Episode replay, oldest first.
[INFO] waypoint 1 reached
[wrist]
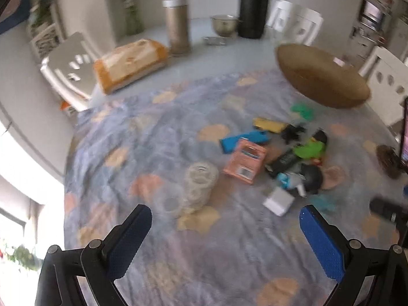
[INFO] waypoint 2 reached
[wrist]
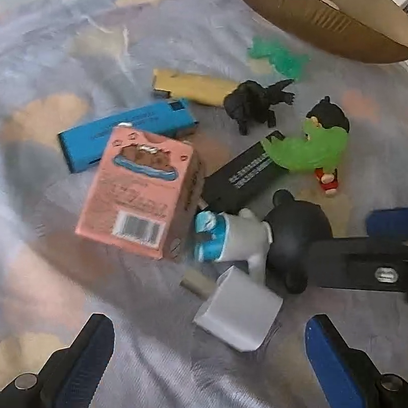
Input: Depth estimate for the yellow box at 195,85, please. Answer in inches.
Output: About 7.4 inches.
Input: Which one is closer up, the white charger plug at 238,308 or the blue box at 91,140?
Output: The white charger plug.
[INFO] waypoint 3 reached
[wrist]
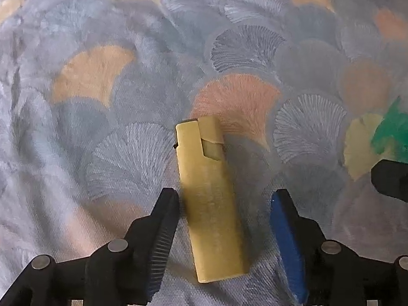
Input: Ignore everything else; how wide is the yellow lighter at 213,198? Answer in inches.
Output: About 0.9 inches.
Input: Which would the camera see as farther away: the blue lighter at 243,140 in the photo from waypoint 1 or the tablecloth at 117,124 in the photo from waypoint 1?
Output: The tablecloth.
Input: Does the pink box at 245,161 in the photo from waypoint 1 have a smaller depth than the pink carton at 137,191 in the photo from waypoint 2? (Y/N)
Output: N.
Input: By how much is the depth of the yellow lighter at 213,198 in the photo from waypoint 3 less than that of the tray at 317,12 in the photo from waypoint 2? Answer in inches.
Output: 2.9 inches.
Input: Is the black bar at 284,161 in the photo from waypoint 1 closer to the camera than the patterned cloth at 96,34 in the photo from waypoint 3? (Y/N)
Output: N.
